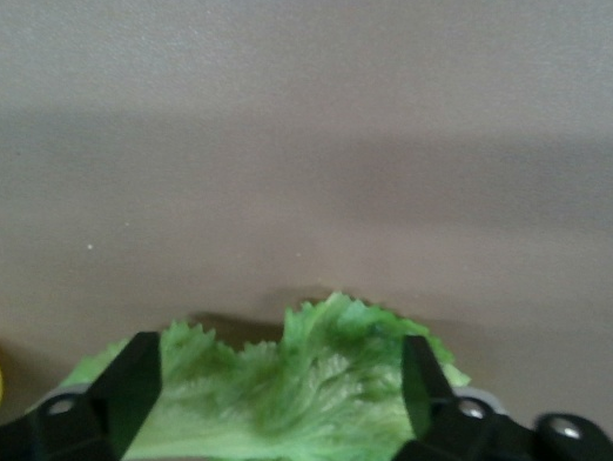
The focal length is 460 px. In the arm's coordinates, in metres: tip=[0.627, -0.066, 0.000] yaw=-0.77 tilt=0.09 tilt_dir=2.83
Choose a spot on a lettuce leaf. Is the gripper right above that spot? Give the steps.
Lettuce leaf: pixel (289, 398)
Going straight down, the gripper lands at: (285, 348)
Error right in the picture ≈ 0.003 m
Error up in the picture ≈ -0.010 m
Picture right, in the arm's axes = (cos(yaw), sin(yaw)) = (cos(-0.77), sin(-0.77)) = (0.718, -0.696)
Picture up, in the arm's axes = (-sin(yaw), cos(yaw)) = (0.696, 0.718)
Move = error right × picture right + error up × picture up = 0.003 × (0.718, -0.696) + (-0.010) × (0.696, 0.718) = (-0.005, -0.009) m
New position = tip + move = (0.627, -0.066) + (-0.005, -0.009) = (0.622, -0.075) m
Distance to move = √((-0.005)² + (-0.009)²) = 0.010 m
Lined up (within 0.02 m)? 0.010 < 0.02, so yes
